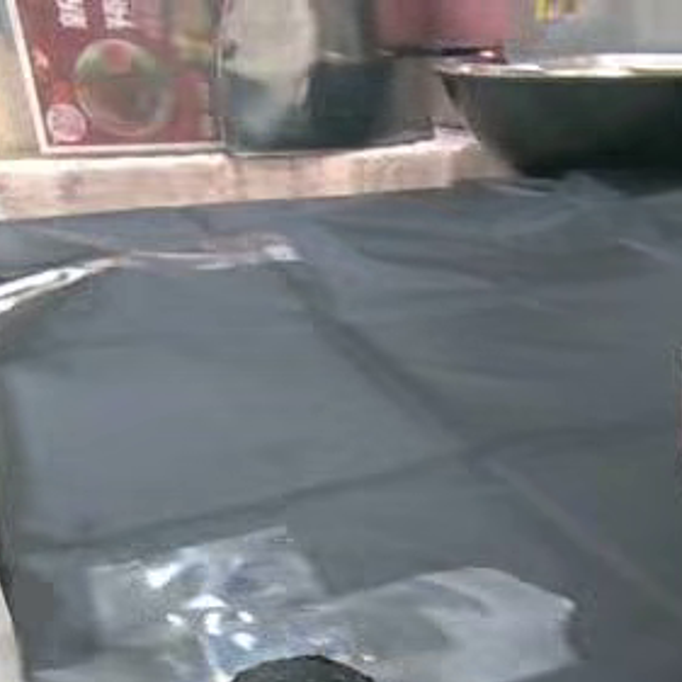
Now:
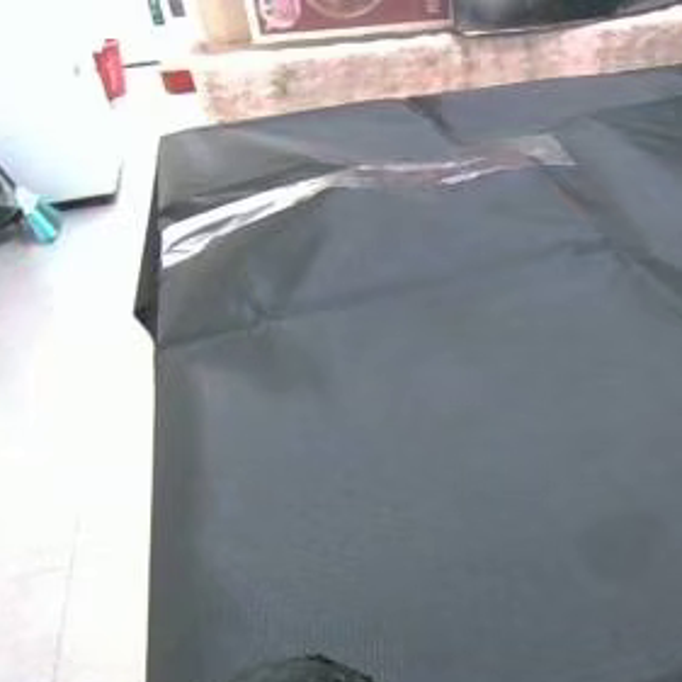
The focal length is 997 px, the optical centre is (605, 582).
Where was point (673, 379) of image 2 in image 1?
[332, 379]
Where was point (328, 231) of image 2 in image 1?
[111, 298]
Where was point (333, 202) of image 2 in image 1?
[113, 278]
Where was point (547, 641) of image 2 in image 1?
[229, 487]
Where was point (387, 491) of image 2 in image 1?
[145, 432]
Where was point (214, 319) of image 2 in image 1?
[25, 349]
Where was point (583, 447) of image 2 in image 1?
[268, 411]
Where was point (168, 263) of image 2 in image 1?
out of view
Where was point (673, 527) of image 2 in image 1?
[311, 443]
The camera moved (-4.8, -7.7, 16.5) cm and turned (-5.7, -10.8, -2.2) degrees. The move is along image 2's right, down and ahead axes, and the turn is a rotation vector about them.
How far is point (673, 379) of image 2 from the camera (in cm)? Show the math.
Match in image 1: (332, 379)
Lens distortion: small
Without the rotation = (332, 379) rotated by (5.7, 10.8, 2.2) degrees = (532, 275)
Disparity in x = 532 − 673 = -141 px
Pixels from centre = 532 − 605 = -73 px
Depth = (focal length × move right − pixels from centre × move ahead) ÷ disparity = (997 × (-4.8) − (-73) × 16.5) ÷ (-141) = (-4785.6 − (-1204.5)) ÷ (-141) = -3581.1 ÷ (-141) = 25.4 cm
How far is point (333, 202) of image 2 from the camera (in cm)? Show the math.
Match in image 1: (113, 278)
Lens distortion: small
Without the rotation = (113, 278) rotated by (5.7, 10.8, 2.2) degrees = (330, 177)
Disparity in y = 177 − 202 = -25 px
Pixels from centre = 177 − 582 = -405 px
Depth = (focal length × move down − pixels from centre × move ahead) ÷ disparity = (997 × (-7.7) − (-405) × 16.5) ÷ (-25) = (-7676.9 − (-6682.5)) ÷ (-25) = -994.4 ÷ (-25) = 39.8 cm
